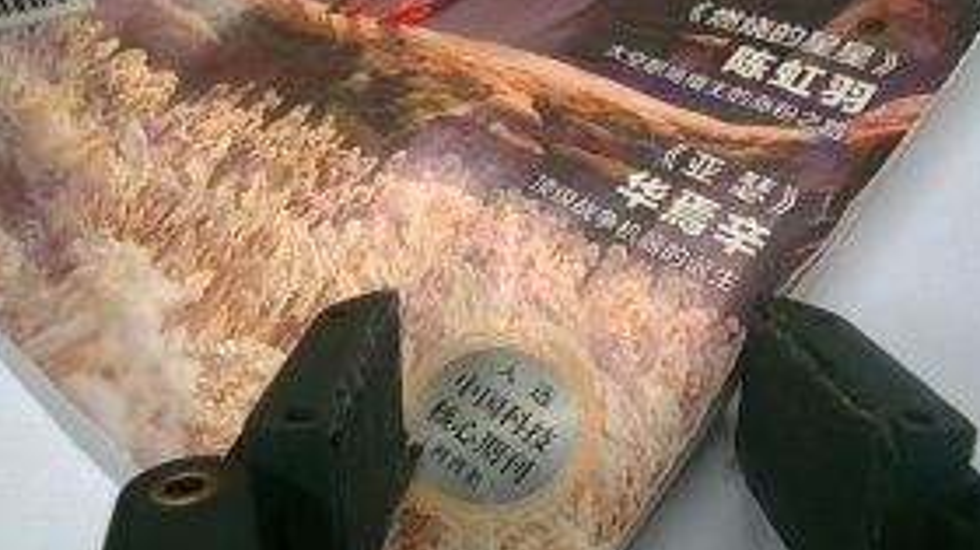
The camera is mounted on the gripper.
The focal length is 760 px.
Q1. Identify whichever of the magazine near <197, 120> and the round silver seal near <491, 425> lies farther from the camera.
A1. The magazine.

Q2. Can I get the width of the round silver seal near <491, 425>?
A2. 0.020 m.

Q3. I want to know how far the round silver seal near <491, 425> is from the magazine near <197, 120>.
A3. 0.086 m.

